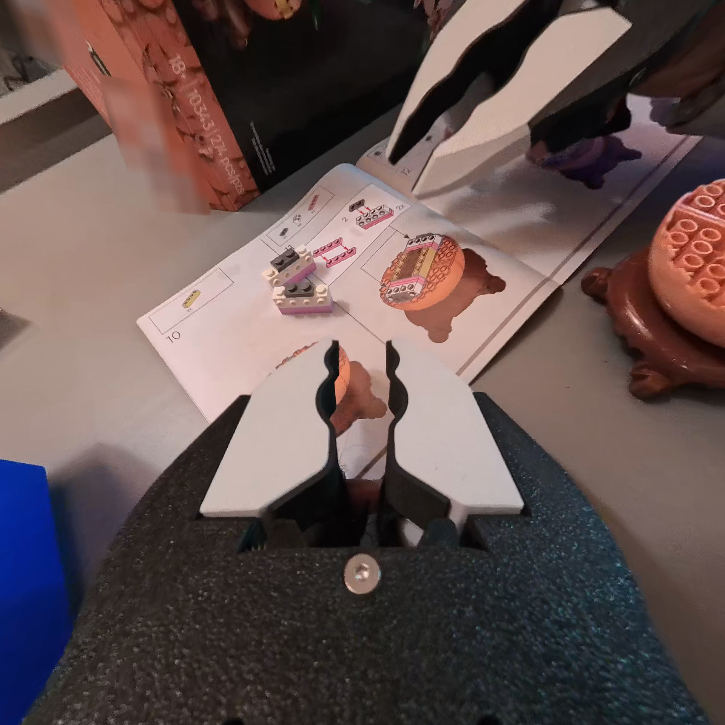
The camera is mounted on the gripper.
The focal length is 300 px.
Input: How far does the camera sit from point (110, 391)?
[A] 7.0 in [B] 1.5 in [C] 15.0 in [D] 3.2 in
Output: [A] 7.0 in
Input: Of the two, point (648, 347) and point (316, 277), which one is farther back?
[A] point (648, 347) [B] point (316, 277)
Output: [B] point (316, 277)
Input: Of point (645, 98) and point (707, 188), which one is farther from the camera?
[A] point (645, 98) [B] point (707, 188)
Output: [A] point (645, 98)
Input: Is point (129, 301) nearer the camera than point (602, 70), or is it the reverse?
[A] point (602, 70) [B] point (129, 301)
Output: [A] point (602, 70)
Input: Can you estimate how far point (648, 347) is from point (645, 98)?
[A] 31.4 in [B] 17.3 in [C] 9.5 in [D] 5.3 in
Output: [C] 9.5 in
